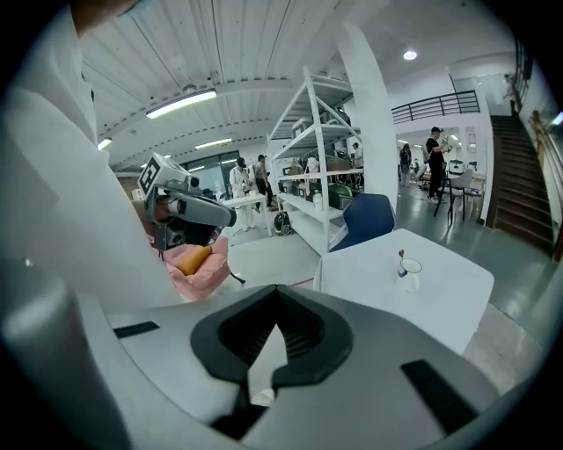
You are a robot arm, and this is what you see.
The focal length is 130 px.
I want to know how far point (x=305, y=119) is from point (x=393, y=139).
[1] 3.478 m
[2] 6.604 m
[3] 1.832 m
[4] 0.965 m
4
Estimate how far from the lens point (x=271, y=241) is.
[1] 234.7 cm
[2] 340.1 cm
1
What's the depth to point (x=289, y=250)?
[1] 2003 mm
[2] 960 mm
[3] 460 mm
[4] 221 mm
1
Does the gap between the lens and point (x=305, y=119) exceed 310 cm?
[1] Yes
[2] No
2
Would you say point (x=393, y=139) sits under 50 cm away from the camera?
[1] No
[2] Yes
1
